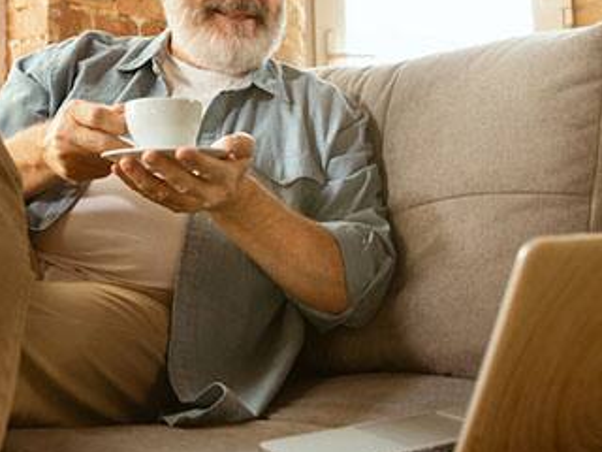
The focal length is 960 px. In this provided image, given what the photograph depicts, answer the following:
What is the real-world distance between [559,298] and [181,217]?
71cm

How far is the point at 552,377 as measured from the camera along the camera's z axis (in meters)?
0.71

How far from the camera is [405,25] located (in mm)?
3662

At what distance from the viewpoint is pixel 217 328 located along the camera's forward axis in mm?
1240

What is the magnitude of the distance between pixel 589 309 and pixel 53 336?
62 cm

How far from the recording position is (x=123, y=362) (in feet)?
3.77

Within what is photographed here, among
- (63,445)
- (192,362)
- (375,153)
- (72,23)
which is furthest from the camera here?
(72,23)

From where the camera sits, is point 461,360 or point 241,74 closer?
point 461,360

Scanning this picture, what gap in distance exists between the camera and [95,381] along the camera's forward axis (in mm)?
1122

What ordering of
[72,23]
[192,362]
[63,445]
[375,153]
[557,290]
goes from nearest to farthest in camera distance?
[557,290] → [63,445] → [192,362] → [375,153] → [72,23]

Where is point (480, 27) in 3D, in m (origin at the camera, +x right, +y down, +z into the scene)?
(0.69, -0.77, 3.71)

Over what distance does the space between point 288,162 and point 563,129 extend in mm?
384

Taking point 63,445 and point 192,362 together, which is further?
point 192,362

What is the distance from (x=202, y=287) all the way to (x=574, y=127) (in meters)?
0.53

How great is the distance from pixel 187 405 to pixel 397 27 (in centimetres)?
273

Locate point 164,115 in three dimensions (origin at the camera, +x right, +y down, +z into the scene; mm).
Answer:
(-146, -118, 1019)

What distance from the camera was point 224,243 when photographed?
1.29 meters

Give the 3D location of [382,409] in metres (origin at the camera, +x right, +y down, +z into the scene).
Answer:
(0.10, 0.22, 1.18)

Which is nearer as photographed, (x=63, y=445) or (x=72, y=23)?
(x=63, y=445)

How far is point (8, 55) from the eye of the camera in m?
2.57

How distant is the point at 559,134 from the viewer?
4.22ft

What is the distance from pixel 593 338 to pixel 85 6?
82.4 inches

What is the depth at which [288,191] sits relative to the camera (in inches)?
54.2
